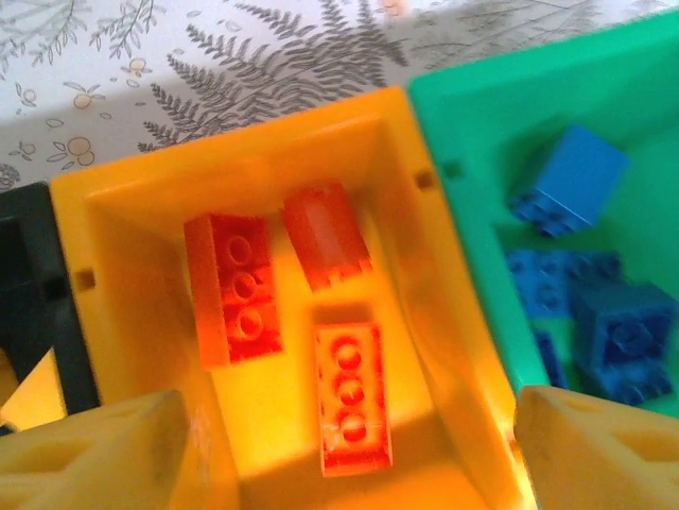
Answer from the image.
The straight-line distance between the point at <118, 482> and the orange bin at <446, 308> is 10.1 centimetres.
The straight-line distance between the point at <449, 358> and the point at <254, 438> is 10.3 centimetres.
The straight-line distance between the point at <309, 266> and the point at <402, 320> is 5.6 centimetres.
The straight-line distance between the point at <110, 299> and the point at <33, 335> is 10.5 centimetres.
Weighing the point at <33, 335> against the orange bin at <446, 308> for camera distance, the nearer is the orange bin at <446, 308>.
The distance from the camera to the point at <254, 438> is 19.4 centimetres.
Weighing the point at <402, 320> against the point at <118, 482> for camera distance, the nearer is the point at <118, 482>.
